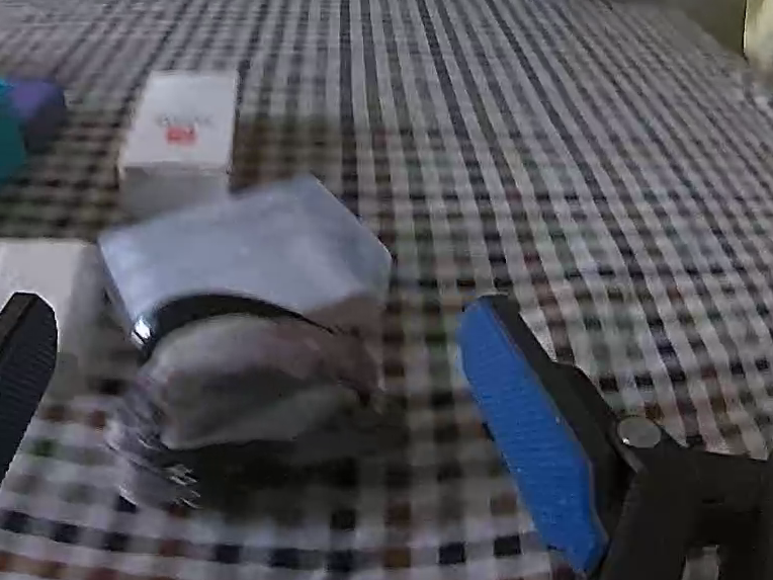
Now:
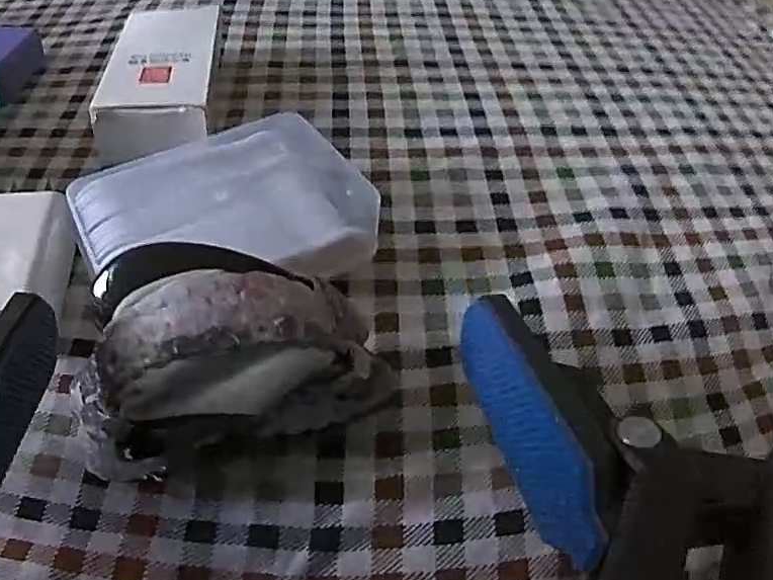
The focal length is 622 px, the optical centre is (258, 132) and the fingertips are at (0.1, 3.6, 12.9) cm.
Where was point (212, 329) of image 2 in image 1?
[250, 371]
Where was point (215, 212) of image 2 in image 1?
[238, 265]
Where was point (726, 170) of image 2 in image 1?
[708, 232]
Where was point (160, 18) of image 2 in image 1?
[182, 81]
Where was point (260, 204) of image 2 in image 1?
[280, 260]
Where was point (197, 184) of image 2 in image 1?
[221, 239]
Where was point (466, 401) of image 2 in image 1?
[467, 437]
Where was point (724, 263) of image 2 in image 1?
[704, 317]
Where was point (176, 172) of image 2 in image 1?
[201, 228]
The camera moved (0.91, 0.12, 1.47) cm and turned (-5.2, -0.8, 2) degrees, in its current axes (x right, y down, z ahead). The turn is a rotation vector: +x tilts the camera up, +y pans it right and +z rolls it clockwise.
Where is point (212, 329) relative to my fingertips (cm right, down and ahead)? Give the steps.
Match in image 1: (250, 371)
Lens distortion: small
Without the rotation = (250, 371) rotated by (5.2, 0.8, -2) degrees = (266, 308)
Shift in x = 266 - 212 = 54 px
Pixels from centre = 266 - 258 = 8 px
Depth = (focal length * move right - pixels from centre * move ahead) / shift = (622 * 0.91 - 8 * 1.47) / 54 = (566.02 - 11.76) / 54 = 554.26 / 54 = 10.3 cm
Right of the camera = (x - centre x) * depth / focal length = (212 - 258) * 10.3 / 622 = -0.8 cm
Down from the camera = (y - centre y) * depth / focal length = (329 - 132) * 10.3 / 622 = 3.3 cm
From the fingertips = (right, down, depth) - fingertips = (-0.8, 3.3, 10.3) - (0.1, 3.6, 12.9) = (-0.9, -0.3, -2.6) cm
Would closing now pinch that exact spot? yes
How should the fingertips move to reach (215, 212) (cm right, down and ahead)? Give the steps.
Match in image 1: (238, 265)
Lens distortion: small
Without the rotation = (238, 265) rotated by (5.2, 0.8, -2) degrees = (251, 207)
Shift in x = 251 - 215 = 36 px
Pixels from centre = 251 - 258 = -7 px
Depth = (focal length * move right - pixels from centre * move ahead) / shift = (622 * 0.91 - (-7) * 1.47) / 36 = (566.02 - (-10.29)) / 36 = 576.31 / 36 = 16.0 cm
Right of the camera = (x - centre x) * depth / focal length = (215 - 258) * 16.0 / 622 = -1.1 cm
Down from the camera = (y - centre y) * depth / focal length = (212 - 132) * 16.0 / 622 = 2.1 cm
From the fingertips = (right, down, depth) - fingertips = (-1.1, 2.1, 16.0) - (0.1, 3.6, 12.9) = (-1.2, -1.5, 3.1) cm
Would closing now pinch that exact spot? no
